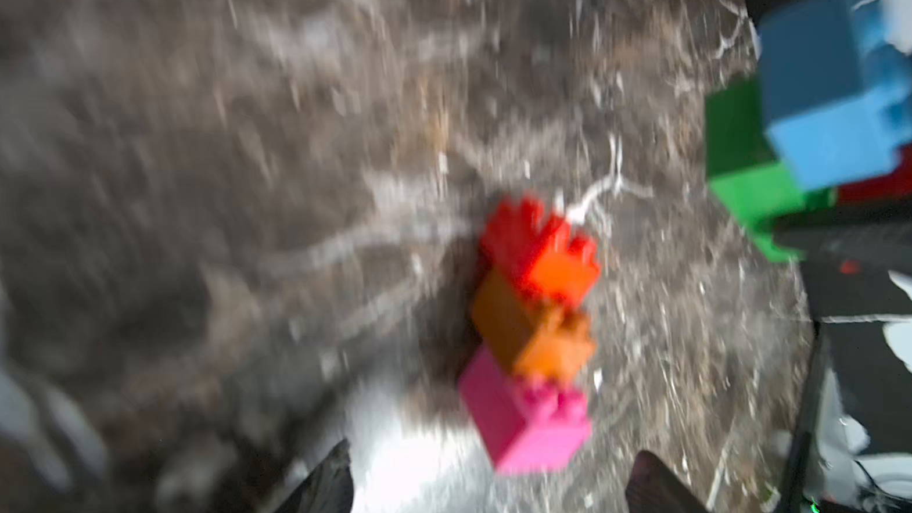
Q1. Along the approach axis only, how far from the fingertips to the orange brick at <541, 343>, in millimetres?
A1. 33 mm

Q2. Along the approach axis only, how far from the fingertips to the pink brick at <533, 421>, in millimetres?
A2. 18 mm

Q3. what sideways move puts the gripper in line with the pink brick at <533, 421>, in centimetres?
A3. right: 1.5 cm

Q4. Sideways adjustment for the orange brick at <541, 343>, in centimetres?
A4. right: 1.8 cm

